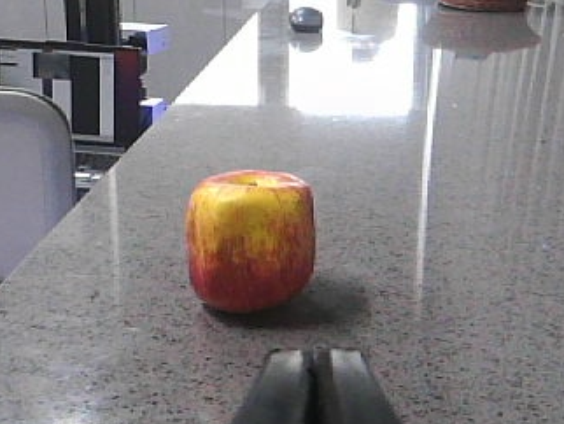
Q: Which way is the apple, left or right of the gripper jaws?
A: Left.
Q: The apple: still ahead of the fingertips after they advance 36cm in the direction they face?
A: No.
